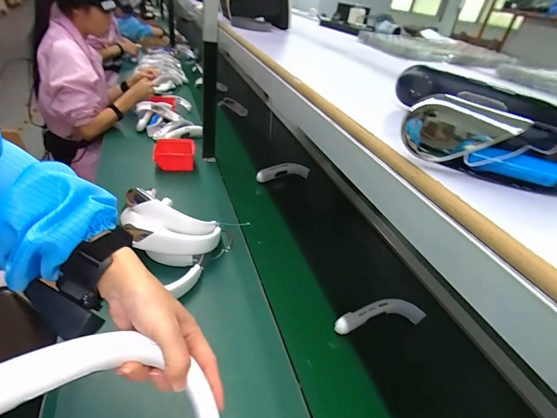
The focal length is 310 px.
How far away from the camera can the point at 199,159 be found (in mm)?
1163

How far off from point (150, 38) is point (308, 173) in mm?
1868

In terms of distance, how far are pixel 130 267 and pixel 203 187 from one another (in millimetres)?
763

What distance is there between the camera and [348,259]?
113.4cm

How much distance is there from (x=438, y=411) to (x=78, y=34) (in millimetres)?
1595

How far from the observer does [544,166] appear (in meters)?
0.24

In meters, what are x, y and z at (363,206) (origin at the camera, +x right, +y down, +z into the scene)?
(0.278, -0.008, 1.025)

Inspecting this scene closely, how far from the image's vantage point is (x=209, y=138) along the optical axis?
130.8cm

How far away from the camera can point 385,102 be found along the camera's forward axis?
0.94 metres

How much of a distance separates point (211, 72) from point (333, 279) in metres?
0.84

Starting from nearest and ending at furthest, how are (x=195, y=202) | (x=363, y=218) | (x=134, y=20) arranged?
(x=195, y=202)
(x=363, y=218)
(x=134, y=20)

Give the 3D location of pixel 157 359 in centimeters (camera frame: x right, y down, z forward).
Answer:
(-10.3, 12.8, 26.8)

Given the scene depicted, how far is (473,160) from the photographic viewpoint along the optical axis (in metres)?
0.25

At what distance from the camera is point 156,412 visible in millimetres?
492

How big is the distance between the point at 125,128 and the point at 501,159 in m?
1.36

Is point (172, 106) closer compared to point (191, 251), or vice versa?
point (191, 251)

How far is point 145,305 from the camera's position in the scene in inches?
10.42

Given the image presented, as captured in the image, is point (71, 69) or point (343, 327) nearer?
point (343, 327)

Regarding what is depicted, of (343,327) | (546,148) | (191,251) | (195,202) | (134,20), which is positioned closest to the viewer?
(546,148)

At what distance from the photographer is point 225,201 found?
0.95 meters

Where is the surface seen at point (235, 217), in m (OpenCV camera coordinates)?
(-0.124, 0.025, 0.901)

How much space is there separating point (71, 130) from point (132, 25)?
4.966ft

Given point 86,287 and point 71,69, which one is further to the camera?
point 71,69
